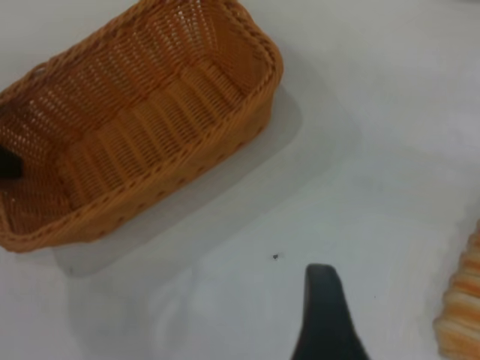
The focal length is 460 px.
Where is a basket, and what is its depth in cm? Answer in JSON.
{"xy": [117, 121], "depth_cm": 50.3}
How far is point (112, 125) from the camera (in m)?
0.50
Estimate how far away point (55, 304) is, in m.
0.45
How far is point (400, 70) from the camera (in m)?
0.46
